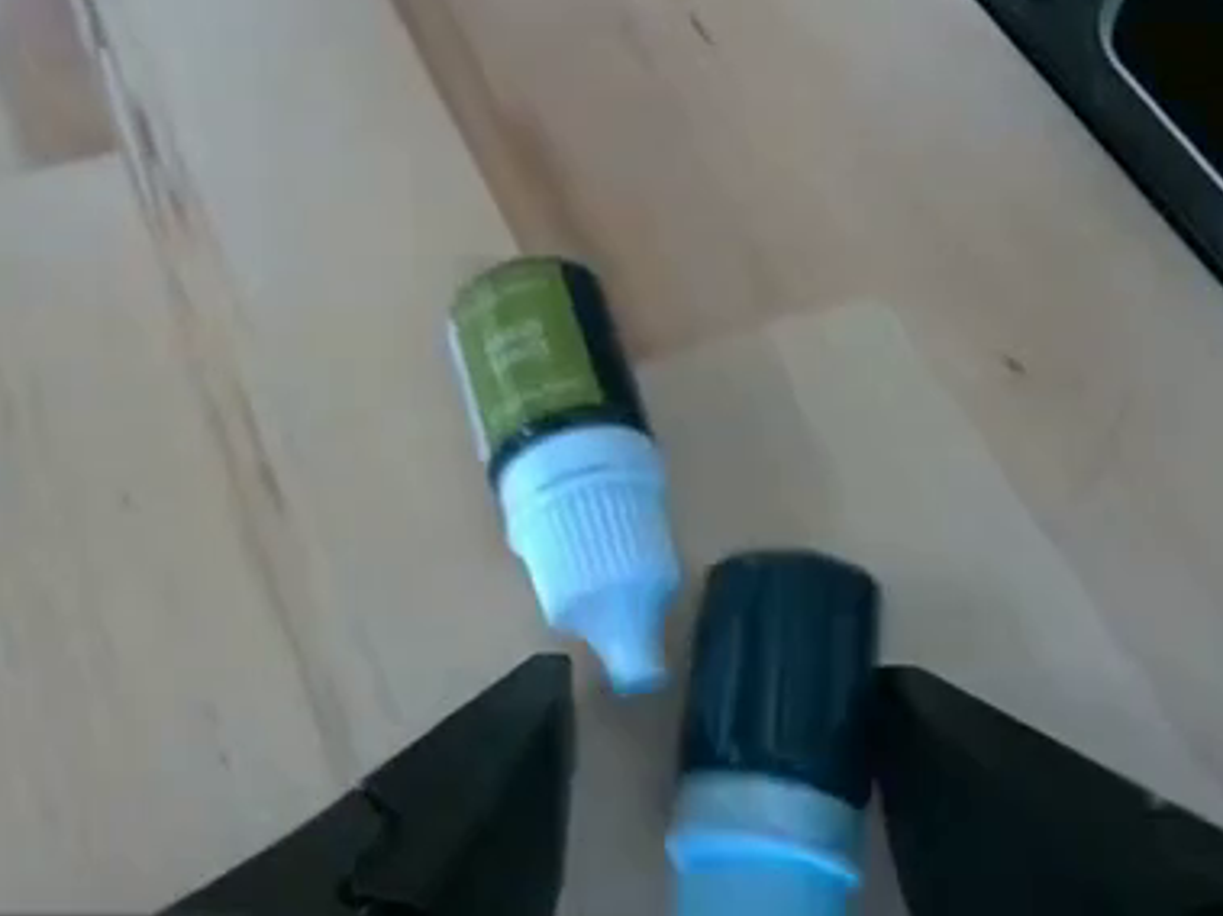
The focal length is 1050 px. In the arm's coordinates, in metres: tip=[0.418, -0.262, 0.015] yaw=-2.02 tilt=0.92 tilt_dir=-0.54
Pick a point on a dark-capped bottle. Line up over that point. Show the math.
Dark-capped bottle: pixel (772, 788)
Spot straight below the gripper: (743, 716)
Error right in the image ≈ 0.000 m
Error up in the image ≈ -0.012 m
Image right, in the arm's axes = (cos(yaw), sin(yaw)) = (cos(-2.02), sin(-2.02)) = (-0.434, -0.901)
Image up, in the arm's axes = (-sin(yaw), cos(yaw)) = (0.901, -0.434)
Move = error right * image right + error up * image up = 0.000 * (-0.434, -0.901) + (-0.012) * (0.901, -0.434) = (-0.011, 0.005) m
New position = tip + move = (0.418, -0.262) + (-0.011, 0.005) = (0.407, -0.257) m
Distance to move = sqrt((-0.011)^2 + 0.005^2) = 0.012 m
Lined up already (within 0.02 m)? 0.012 < 0.02, so yes
